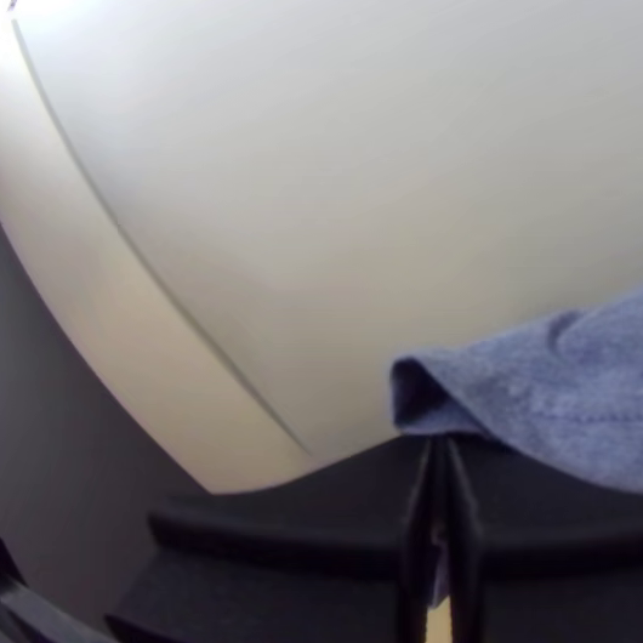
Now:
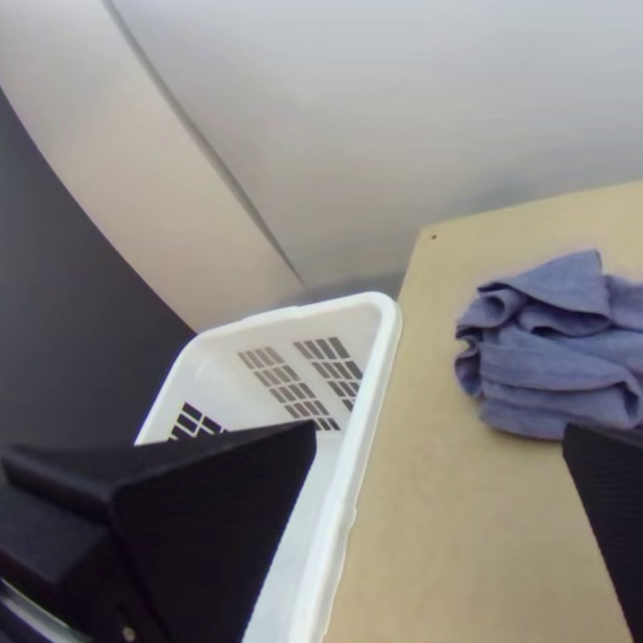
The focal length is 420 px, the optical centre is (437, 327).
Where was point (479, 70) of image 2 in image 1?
[453, 221]
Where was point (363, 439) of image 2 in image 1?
out of view
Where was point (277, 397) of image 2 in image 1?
hidden
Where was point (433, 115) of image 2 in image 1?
[414, 284]
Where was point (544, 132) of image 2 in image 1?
[544, 281]
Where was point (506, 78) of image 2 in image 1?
[486, 224]
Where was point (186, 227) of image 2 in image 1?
[197, 409]
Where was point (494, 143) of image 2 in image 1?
[489, 305]
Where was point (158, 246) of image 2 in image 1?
[176, 425]
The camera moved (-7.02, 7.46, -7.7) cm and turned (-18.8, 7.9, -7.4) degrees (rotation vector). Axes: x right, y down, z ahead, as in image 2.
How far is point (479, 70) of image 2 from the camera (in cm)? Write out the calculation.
In image 1: (453, 221)
Lens distortion: too large to triangulate
Depth by eye ≈ 46.3 cm
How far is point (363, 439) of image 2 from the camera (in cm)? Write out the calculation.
In image 1: out of view, so can't triangulate
Depth by eye ≈ 32.3 cm
